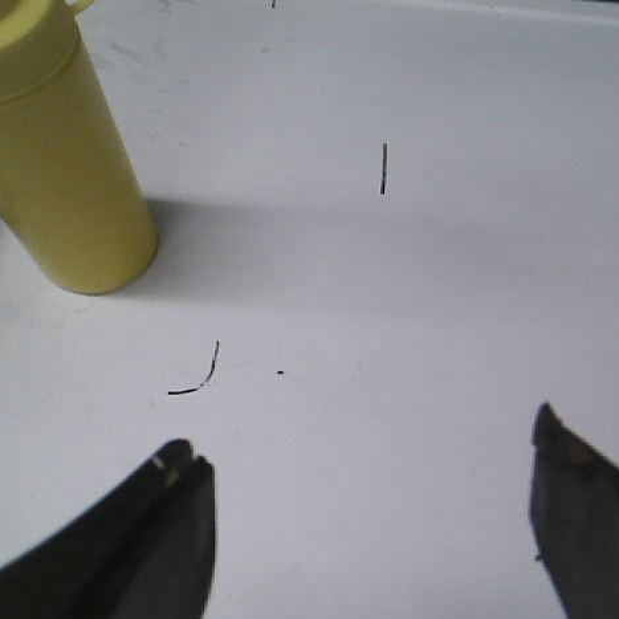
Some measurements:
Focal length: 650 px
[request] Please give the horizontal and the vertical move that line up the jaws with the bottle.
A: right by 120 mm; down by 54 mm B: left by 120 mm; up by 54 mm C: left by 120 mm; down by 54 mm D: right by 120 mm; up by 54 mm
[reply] B
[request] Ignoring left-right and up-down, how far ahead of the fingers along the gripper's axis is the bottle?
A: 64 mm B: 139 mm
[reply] B
